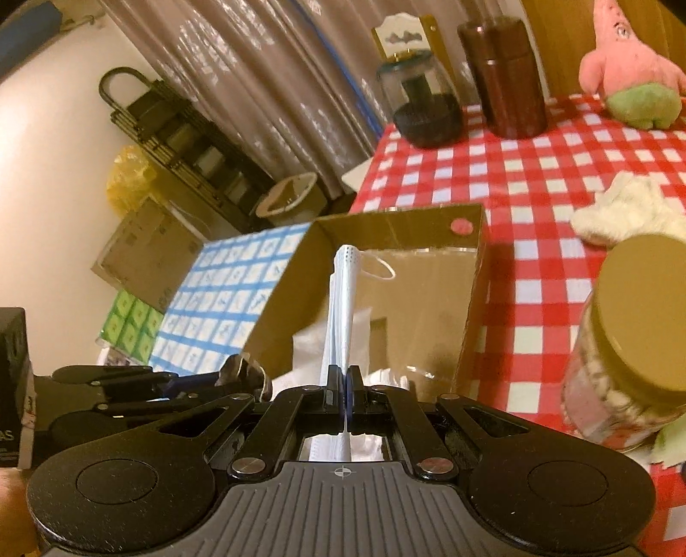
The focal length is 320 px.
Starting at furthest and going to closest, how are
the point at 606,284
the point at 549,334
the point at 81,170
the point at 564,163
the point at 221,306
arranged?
the point at 81,170, the point at 221,306, the point at 564,163, the point at 549,334, the point at 606,284

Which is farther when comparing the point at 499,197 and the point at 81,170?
the point at 81,170

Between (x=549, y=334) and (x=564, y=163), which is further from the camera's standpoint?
(x=564, y=163)

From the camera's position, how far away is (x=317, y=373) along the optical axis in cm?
31.1

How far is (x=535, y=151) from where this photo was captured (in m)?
0.378

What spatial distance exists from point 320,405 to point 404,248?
31.2 centimetres

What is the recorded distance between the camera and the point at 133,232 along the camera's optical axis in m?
1.191

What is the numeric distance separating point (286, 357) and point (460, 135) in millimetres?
453

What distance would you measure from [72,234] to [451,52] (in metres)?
2.032

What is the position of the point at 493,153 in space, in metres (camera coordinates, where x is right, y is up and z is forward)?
(0.232, 0.221, 0.419)

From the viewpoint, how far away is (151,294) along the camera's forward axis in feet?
4.181

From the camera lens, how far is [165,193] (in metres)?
1.599

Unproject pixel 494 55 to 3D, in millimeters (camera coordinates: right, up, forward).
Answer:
(218, 345, 323)

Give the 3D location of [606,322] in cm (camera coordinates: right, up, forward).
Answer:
(12.1, -1.2, 11.0)

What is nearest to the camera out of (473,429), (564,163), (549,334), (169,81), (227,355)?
(473,429)

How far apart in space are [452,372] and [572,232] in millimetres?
211

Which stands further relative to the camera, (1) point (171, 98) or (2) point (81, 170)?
(1) point (171, 98)

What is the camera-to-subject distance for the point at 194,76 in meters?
1.483

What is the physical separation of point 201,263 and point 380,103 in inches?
46.44

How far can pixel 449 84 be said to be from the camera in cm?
42.7

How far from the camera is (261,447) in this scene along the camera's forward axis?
0.203ft

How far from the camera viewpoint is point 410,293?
34.9 centimetres

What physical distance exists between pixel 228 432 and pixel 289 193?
6.874ft
